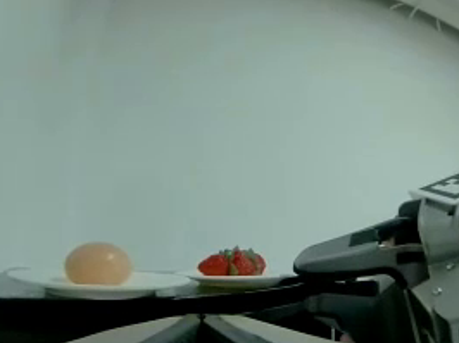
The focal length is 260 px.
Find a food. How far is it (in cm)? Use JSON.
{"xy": [99, 261], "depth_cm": 19.7}
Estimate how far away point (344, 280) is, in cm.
18.8
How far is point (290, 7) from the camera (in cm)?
126.7
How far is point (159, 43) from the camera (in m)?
1.12
